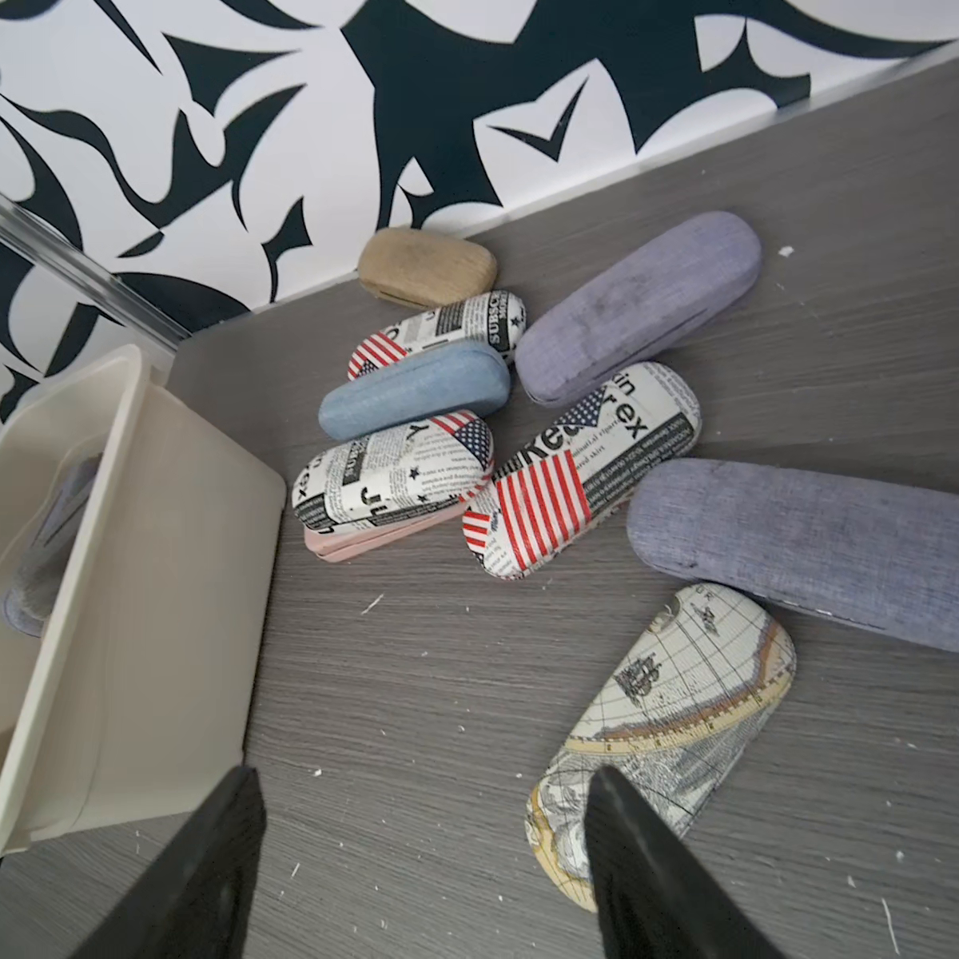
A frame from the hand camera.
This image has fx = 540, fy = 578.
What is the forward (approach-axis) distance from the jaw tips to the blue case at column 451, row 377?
Approximately 0.307 metres
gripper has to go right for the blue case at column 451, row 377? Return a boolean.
True
